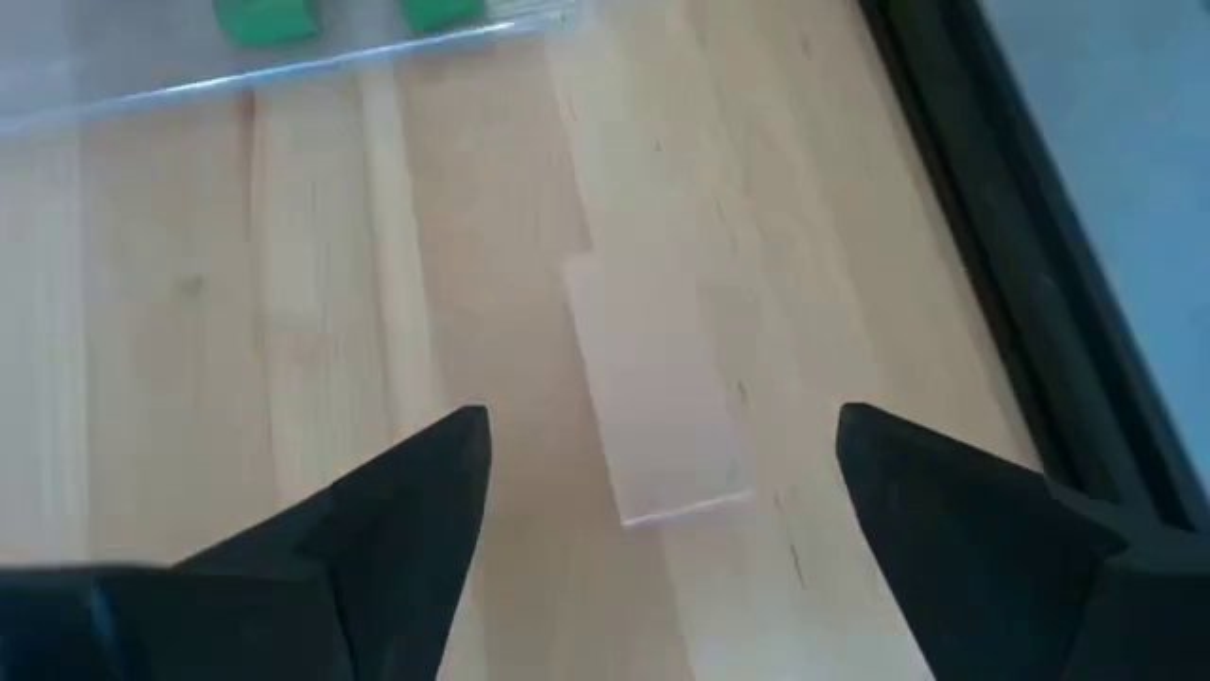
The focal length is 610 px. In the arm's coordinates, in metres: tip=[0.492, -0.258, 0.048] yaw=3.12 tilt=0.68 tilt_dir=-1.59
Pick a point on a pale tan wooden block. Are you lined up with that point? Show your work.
Pale tan wooden block: pixel (653, 407)
Where the gripper would land if lowered straight down: (643, 461)
Gap right in the image: about 0.002 m
Gap up in the image: about 0.013 m
Image right, in the arm's axes = (cos(yaw), sin(yaw)) = (cos(3.12), sin(3.12)) = (-1.000, 0.022)
Image up, in the arm's axes = (-sin(yaw), cos(yaw)) = (-0.022, -1.000)
Move = gap right * image right + gap up * image up = 0.002 * (-1.000, 0.022) + 0.013 * (-0.022, -1.000) = (-0.002, -0.013) m
Target = tip + move = (0.492, -0.258) + (-0.002, -0.013) = (0.490, -0.271) m
Length of the move = sqrt((-0.002)^2 + (-0.013)^2) = 0.013 m
Lined up (within 0.02 m)? 0.013 < 0.02, so yes
